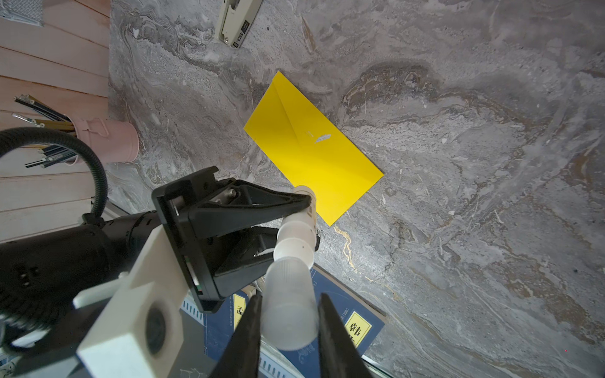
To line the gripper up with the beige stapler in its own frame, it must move 15 cm up.
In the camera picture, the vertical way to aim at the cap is up.
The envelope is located 26 cm from the end effector's fingertips.
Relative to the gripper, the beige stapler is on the left.
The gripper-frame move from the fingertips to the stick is 1 cm to the right, 1 cm up and 4 cm forward.
